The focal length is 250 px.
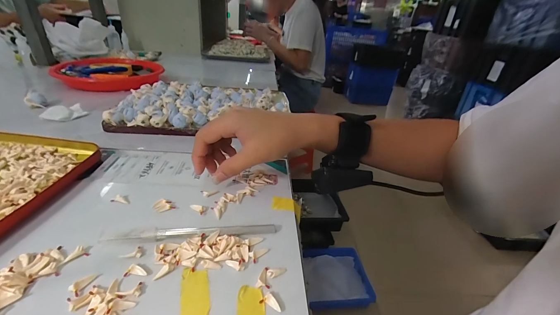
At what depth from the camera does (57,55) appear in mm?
679

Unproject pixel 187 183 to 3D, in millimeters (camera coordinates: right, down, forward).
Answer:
(-109, 31, 301)

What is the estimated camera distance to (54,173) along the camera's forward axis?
27.7cm

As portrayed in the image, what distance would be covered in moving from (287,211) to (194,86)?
0.379 metres

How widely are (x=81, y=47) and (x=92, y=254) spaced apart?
67.7cm

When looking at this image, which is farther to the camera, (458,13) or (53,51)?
(458,13)

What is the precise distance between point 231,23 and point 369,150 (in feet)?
6.274

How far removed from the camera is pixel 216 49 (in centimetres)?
96.9

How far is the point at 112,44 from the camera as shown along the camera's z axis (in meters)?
0.909

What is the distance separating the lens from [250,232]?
240 millimetres

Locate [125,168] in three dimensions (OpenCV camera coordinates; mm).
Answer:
(-191, 14, 313)

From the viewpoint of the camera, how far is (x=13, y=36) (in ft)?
2.018

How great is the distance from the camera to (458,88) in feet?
5.226

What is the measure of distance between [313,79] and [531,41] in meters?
1.033

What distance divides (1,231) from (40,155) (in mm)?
129

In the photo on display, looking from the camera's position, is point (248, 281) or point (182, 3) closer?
point (248, 281)

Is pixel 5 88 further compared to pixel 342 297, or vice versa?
pixel 342 297

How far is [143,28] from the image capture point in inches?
44.17

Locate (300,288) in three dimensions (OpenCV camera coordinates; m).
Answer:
(0.016, 0.103, 0.199)

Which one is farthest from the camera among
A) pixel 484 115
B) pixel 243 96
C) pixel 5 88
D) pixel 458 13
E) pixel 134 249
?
pixel 458 13

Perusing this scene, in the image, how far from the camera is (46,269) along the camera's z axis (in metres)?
0.189

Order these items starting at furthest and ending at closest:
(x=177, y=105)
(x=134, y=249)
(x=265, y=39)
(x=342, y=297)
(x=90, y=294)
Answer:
(x=265, y=39) → (x=342, y=297) → (x=177, y=105) → (x=134, y=249) → (x=90, y=294)

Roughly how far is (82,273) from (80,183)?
0.433ft
